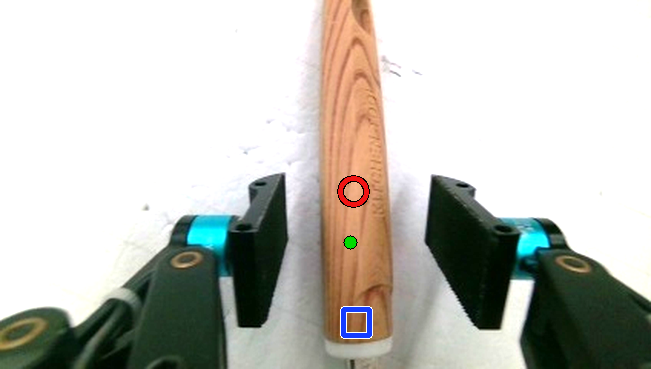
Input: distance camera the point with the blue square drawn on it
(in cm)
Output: 8 centimeters.
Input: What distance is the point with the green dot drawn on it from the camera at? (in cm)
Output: Approximately 9 centimeters.
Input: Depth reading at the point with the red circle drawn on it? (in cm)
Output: Maybe 9 centimeters.
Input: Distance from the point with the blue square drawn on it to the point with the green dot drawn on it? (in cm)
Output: My estimate is 2 centimeters.
